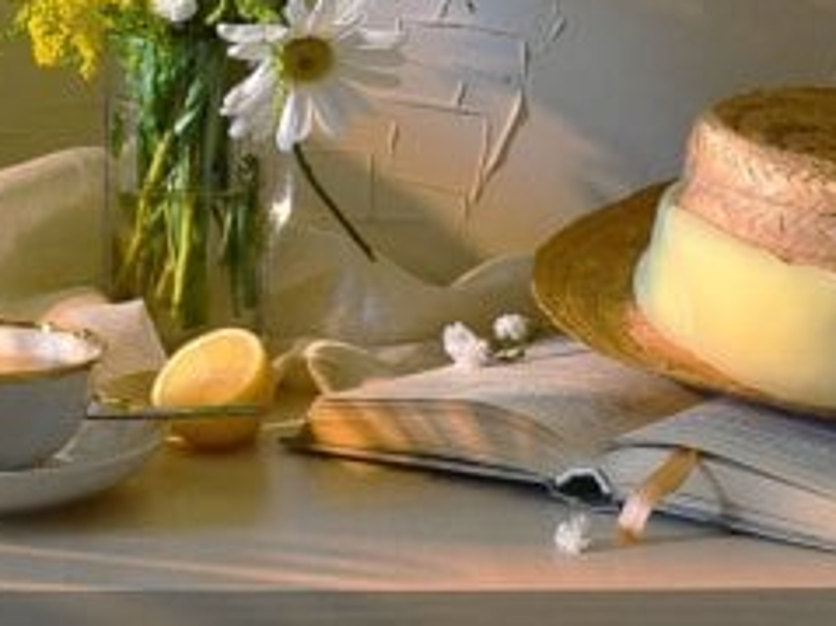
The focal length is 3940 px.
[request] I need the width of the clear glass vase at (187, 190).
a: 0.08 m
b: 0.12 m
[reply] a
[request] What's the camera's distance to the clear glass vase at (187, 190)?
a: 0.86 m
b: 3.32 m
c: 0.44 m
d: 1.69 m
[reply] d
